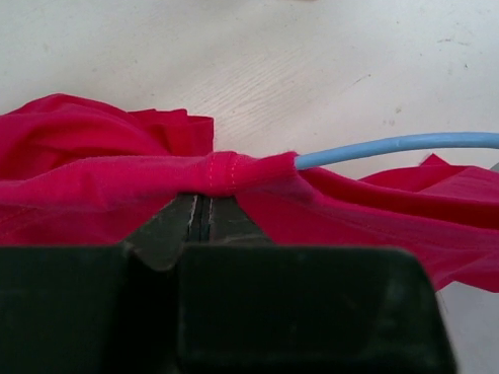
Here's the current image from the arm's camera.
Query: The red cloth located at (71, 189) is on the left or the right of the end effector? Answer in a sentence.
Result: Relative to the end effector, the red cloth located at (71, 189) falls on the left.
